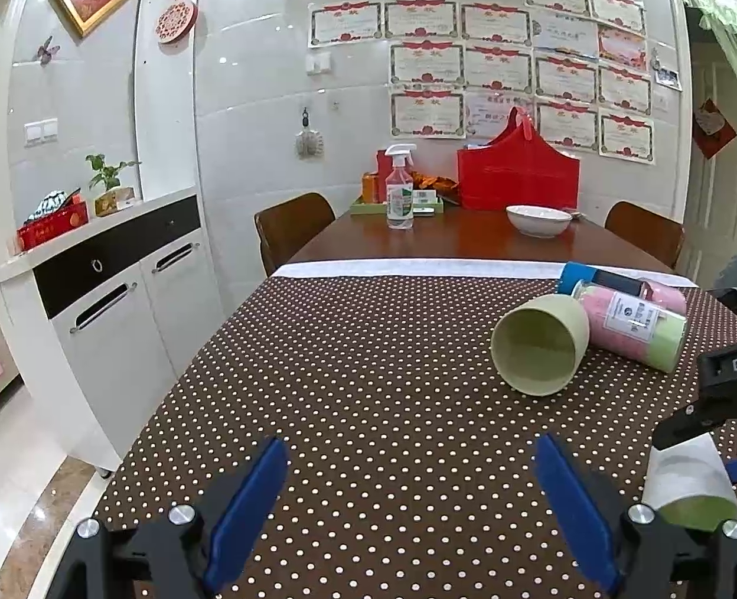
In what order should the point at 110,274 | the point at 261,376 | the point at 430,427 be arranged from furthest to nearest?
1. the point at 110,274
2. the point at 261,376
3. the point at 430,427

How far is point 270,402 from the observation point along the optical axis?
0.310 meters

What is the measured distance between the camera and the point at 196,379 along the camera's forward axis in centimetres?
34.3

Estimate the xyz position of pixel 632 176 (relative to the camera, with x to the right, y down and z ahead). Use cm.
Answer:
(106.5, -55.7, 116.1)

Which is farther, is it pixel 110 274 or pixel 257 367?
pixel 110 274

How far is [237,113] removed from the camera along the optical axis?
4.255 feet

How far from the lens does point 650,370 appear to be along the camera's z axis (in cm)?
29.4

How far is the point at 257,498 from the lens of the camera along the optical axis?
0.086 m

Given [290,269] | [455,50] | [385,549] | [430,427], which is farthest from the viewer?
[455,50]

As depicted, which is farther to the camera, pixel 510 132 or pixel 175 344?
pixel 175 344

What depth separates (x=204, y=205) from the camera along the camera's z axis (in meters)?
1.473

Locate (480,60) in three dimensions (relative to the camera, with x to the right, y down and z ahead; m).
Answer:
(0.383, -0.910, 1.101)

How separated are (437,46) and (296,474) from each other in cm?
141.2

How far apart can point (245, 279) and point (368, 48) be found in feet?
3.620

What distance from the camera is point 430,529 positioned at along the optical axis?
184 millimetres

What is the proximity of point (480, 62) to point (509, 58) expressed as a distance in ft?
0.374

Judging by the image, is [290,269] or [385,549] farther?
[290,269]

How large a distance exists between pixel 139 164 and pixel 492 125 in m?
1.532

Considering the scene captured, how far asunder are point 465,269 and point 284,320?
0.307 meters

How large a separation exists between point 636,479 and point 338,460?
22.3 cm

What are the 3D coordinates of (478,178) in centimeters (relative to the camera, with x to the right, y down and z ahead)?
(35.1, -41.0, 112.2)

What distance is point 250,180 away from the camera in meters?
1.406

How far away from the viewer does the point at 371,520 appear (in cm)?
19.4
